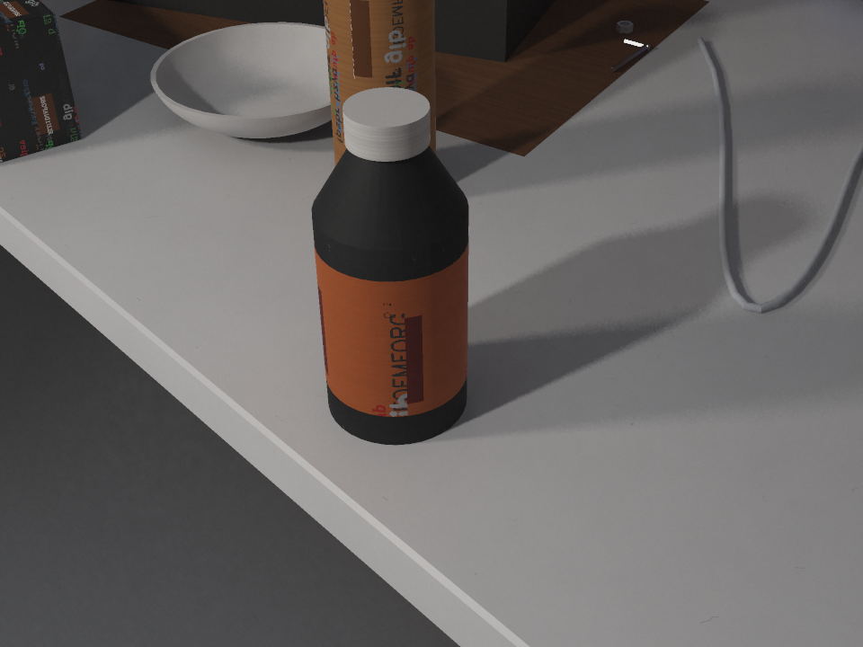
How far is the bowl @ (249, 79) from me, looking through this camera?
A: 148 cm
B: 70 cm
B
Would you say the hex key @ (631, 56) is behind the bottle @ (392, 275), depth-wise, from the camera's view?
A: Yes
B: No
A
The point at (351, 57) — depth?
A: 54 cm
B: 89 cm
A
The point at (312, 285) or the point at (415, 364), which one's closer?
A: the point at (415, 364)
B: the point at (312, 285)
A
